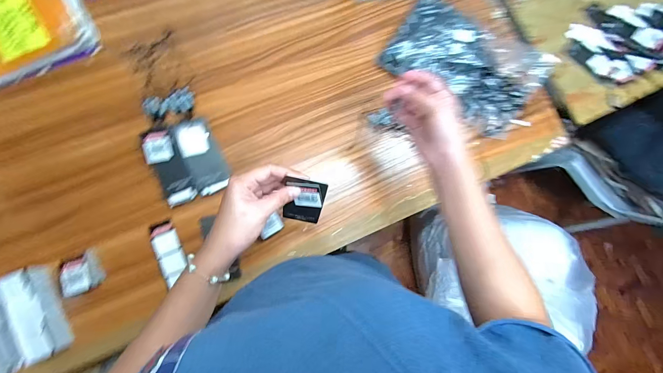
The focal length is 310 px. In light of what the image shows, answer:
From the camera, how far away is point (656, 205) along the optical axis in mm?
1027

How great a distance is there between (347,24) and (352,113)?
0.193 m

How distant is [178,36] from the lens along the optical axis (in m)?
0.558

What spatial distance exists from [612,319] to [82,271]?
221.5 centimetres

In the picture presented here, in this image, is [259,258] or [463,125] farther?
[463,125]

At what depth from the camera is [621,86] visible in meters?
0.626

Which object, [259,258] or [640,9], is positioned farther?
[640,9]

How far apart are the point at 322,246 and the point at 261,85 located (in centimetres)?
31.5

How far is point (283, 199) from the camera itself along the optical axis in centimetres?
34.9

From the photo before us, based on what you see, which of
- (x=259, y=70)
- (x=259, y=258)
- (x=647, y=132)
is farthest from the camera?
(x=647, y=132)

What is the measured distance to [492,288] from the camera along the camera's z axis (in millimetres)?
344

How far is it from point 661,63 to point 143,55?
1.014 metres

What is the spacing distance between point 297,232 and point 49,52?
1.632ft

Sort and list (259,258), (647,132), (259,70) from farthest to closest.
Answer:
(647,132), (259,70), (259,258)

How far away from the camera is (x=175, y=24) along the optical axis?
0.563m

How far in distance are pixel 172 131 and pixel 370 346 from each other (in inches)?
17.74

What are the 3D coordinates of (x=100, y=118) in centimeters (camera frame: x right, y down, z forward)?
(-38.3, -11.3, 51.4)

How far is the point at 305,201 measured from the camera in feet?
1.255

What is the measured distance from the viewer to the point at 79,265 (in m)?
0.459

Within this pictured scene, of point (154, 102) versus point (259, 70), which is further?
point (259, 70)

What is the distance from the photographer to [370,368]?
19.7 centimetres

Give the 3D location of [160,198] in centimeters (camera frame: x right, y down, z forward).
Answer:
(-28.7, 2.1, 52.1)

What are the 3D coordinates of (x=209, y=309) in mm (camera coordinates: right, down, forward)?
(-134, 136, 342)
